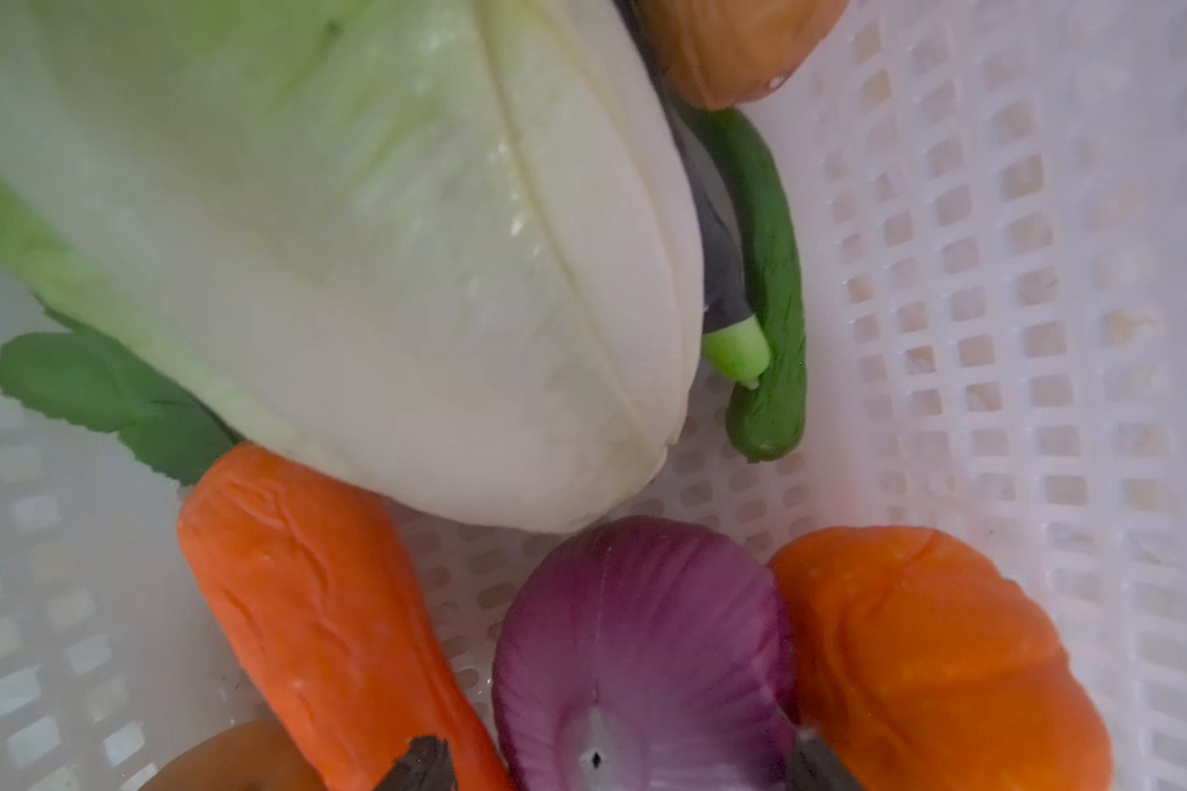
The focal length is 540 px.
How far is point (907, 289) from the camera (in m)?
0.159
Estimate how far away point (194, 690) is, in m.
0.147
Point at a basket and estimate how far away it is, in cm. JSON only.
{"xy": [1083, 203], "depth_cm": 12.3}
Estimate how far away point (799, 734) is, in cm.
9.1
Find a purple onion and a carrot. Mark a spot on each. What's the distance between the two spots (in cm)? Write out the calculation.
Purple onion: at (641, 660), depth ≈ 10.4 cm
Carrot: at (298, 556), depth ≈ 10.9 cm
Offset across the image ≈ 7.1 cm
Depth offset = 10.9 − 10.4 = 0.5 cm
Distance = √(offset across the image² + depth offset²) = √(7.1² + 0.5²) = 7.1 cm
